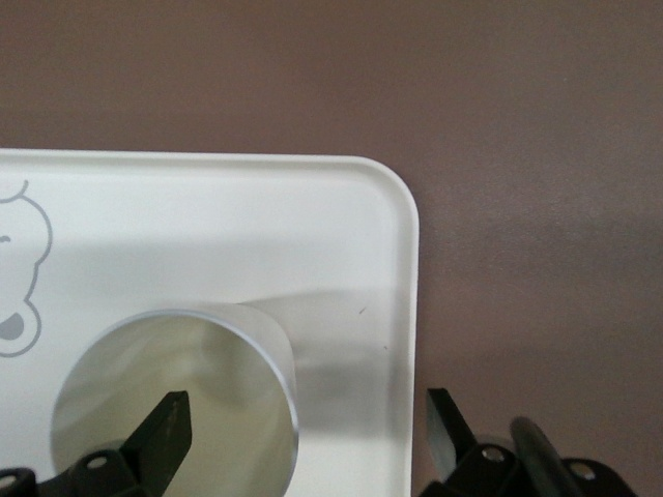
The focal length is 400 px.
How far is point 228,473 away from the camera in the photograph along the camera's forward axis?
0.529ft

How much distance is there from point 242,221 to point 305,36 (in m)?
0.100

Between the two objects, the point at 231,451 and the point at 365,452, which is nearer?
the point at 231,451

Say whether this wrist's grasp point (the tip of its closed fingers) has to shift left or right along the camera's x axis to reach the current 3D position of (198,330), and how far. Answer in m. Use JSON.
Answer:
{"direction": "left", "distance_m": 0.057}

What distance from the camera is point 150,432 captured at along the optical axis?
0.120 m

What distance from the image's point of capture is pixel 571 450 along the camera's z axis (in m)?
0.206

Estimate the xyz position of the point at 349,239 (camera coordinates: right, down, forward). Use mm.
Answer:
(8, -5, 201)

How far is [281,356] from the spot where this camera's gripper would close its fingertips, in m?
0.024

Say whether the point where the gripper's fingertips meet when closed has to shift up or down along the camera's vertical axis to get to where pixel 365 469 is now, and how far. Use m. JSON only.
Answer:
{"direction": "down", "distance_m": 0.052}

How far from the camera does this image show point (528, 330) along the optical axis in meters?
0.206

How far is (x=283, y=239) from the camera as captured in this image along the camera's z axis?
0.201 meters

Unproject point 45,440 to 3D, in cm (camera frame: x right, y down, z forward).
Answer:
(-14.8, 9.8, 20.4)

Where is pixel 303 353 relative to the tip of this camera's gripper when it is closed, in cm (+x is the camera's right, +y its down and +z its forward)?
(-0.5, -0.8, 3.8)

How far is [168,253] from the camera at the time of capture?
0.202m

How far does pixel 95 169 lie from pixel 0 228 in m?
0.057

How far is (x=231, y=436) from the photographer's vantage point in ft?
0.612

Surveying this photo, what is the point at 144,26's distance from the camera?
20.3cm

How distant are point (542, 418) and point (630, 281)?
85 mm

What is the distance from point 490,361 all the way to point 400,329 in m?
0.051

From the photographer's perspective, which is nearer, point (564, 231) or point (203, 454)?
point (203, 454)

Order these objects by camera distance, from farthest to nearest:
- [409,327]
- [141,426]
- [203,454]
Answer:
[409,327], [203,454], [141,426]

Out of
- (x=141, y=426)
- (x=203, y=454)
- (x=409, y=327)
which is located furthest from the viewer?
(x=409, y=327)

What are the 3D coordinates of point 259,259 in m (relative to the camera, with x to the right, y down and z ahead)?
(-0.037, 0.005, 0.201)

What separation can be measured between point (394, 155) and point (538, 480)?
152 millimetres

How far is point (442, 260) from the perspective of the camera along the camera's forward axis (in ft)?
0.673

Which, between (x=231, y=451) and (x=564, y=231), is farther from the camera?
(x=564, y=231)

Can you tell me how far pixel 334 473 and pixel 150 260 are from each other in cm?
14.3
